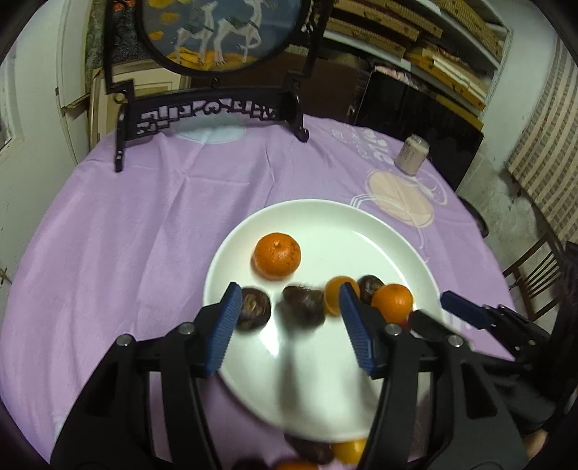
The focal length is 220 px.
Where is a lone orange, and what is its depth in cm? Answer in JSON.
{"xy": [277, 255], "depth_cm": 19.9}
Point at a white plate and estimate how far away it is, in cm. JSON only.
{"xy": [361, 231], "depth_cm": 27.5}
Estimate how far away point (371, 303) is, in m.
0.202
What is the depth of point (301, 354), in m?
0.175
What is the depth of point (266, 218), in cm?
23.6
